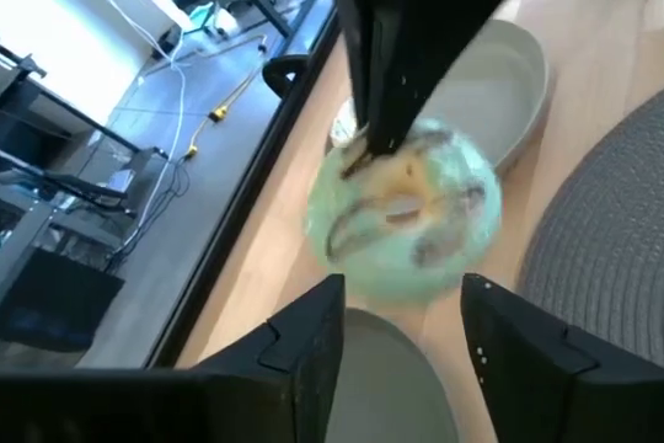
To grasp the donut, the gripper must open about 7.6 centimetres.
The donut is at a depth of 15.0 centimetres.
